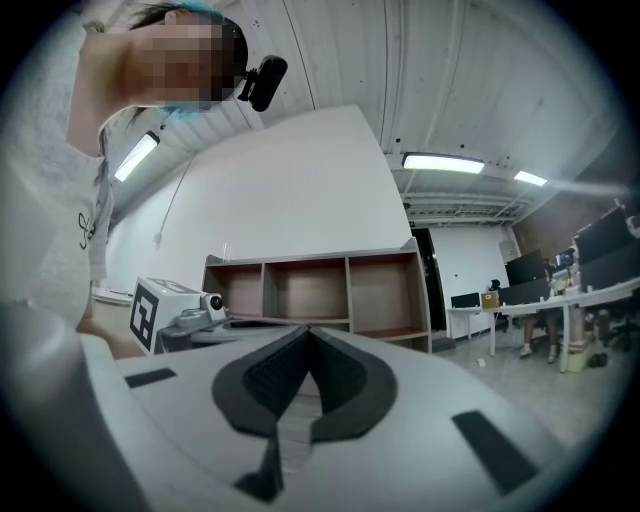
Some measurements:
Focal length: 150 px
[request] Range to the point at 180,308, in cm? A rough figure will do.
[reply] roughly 11 centimetres
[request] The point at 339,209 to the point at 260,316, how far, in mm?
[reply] roughly 596 millimetres
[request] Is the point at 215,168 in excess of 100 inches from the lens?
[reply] no
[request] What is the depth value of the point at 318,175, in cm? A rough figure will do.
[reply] roughly 83 centimetres
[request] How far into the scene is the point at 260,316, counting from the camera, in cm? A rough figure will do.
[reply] roughly 49 centimetres
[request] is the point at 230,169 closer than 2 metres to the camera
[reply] yes
